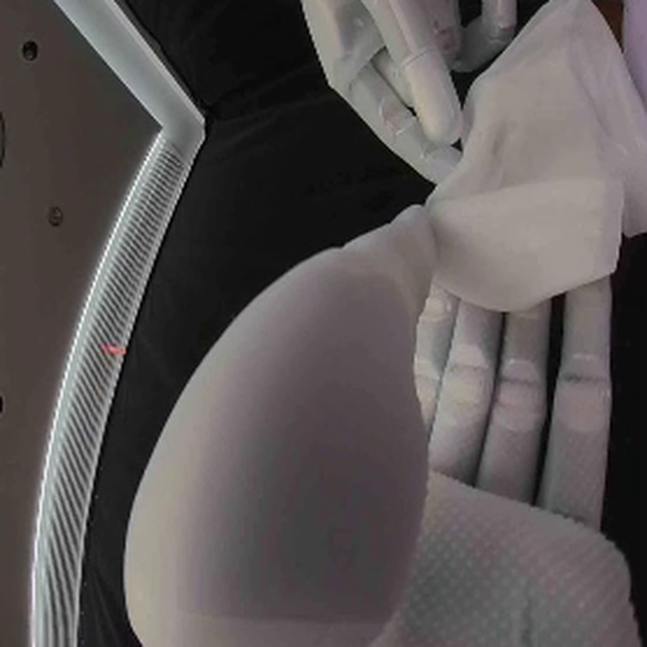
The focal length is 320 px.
distance camera the point at (189, 91)
Roughly is fine. Spell it out.
four feet
Which one is less deep in the scene, the point at (98, 468) or the point at (178, 73)?
the point at (98, 468)
What's the depth to the point at (168, 152)? Roughly is fine. Spell it out.
four feet
Taking 2 feet as the threshold, is the point at (392, 201) beyond it from the camera?
yep
distance from the point at (189, 91) to the point at (150, 301)? Roughly is fine. Spell it out.
three feet
Looking at this photo, what's the depth of the point at (131, 89)? Roughly is fine. Spell it out.
four feet
